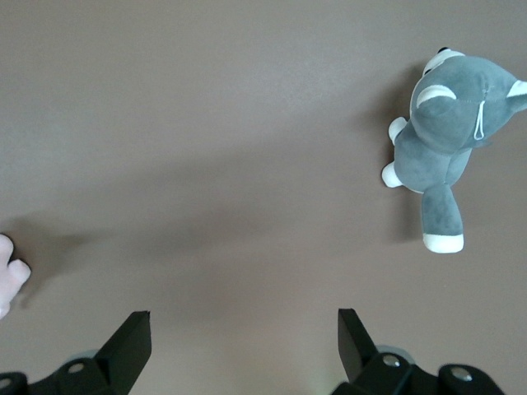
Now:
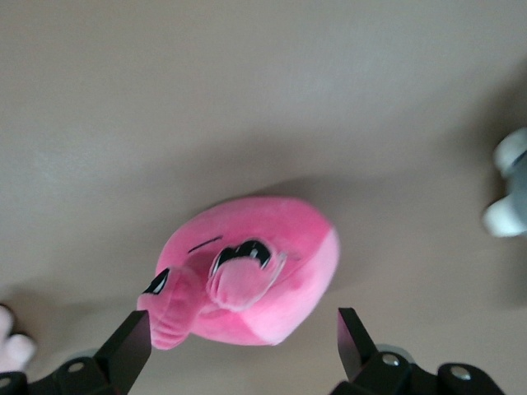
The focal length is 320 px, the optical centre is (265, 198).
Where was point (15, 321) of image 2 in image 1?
[14, 249]
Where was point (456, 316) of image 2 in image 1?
[363, 248]
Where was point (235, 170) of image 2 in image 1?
[209, 131]
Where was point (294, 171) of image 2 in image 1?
[252, 134]
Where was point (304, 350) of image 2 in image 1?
[254, 274]
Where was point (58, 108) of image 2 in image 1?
[73, 72]
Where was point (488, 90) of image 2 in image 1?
[384, 87]
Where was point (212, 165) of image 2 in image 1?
[192, 126]
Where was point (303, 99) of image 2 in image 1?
[261, 82]
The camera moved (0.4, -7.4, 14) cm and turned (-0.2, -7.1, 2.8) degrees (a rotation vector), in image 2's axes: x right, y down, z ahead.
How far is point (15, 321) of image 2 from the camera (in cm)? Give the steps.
In image 1: (14, 249)
Lens distortion: small
Corrected for the turn = (14, 249) rotated by (0.2, 7.1, -2.8) degrees = (75, 254)
Disparity in y = 254 - 321 = -67 px
Pixels from centre = 254 - 198 = 56 px
Depth = (focal length × move down - pixels from centre × move ahead) / disparity = (320 × (-7.4) - 56 × 14) / (-67) = (-2368 - 784) / (-67) = -3152 / (-67) = 47.0 cm
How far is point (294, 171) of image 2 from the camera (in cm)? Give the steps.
In image 1: (252, 134)
Lens distortion: small
Corrected for the turn = (252, 134) rotated by (0.2, 7.1, -2.8) degrees = (289, 132)
Disparity in y = 132 - 171 = -39 px
Pixels from centre = 132 - 198 = -66 px
Depth = (focal length × move down - pixels from centre × move ahead) / disparity = (320 × (-7.4) - (-66) × 14) / (-39) = (-2368 - (-924)) / (-39) = -1444 / (-39) = 37.0 cm
